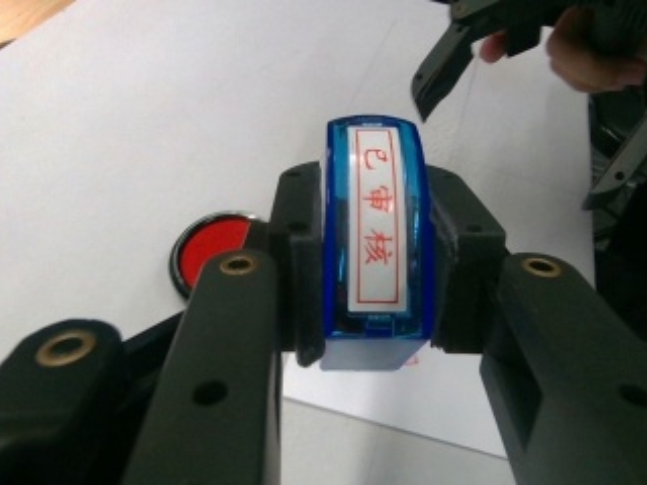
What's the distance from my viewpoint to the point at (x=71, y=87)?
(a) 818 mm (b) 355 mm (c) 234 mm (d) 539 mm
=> (b)
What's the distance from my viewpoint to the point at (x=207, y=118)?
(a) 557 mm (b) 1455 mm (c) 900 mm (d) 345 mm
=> (d)
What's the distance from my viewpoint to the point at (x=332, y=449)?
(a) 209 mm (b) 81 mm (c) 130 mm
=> (a)
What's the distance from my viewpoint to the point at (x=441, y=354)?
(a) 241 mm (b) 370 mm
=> (a)
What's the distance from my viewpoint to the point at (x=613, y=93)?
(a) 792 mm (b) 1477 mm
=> (a)
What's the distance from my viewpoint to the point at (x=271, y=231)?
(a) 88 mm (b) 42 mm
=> (a)
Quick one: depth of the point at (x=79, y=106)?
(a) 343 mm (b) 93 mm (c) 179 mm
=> (a)
